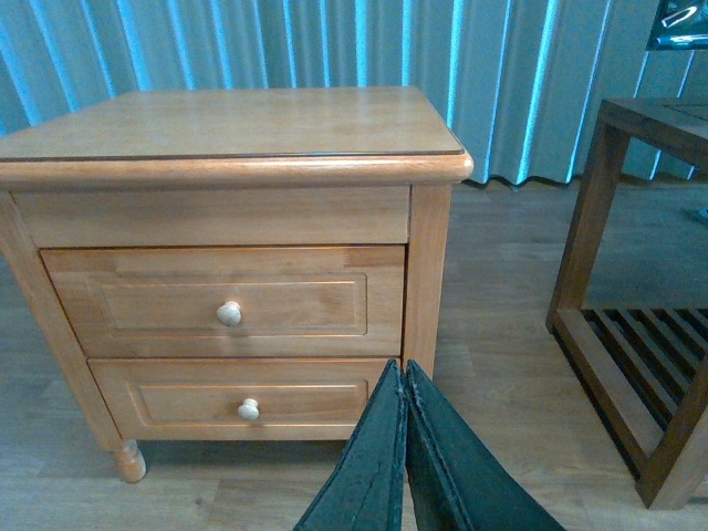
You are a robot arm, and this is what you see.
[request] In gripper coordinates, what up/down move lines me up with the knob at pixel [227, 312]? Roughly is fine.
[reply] It's 195 millimeters down.
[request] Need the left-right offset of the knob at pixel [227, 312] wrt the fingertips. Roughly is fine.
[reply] Should be 141 millimeters to the left.
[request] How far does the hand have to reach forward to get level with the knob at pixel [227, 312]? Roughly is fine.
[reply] I'd say 295 millimeters.
